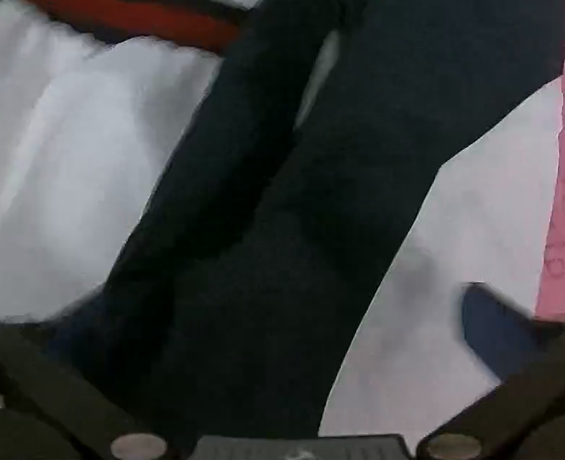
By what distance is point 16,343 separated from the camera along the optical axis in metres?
0.084

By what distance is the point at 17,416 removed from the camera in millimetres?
65

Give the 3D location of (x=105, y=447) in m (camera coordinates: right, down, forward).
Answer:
(-0.023, 0.029, 0.064)

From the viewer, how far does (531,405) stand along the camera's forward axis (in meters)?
0.067

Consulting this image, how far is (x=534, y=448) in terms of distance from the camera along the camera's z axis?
0.191ft

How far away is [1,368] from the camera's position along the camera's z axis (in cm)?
7.8

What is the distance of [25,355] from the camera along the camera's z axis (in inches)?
3.17

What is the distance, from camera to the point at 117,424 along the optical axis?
0.226 ft

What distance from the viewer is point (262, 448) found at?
0.210 feet

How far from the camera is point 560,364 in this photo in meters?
0.074
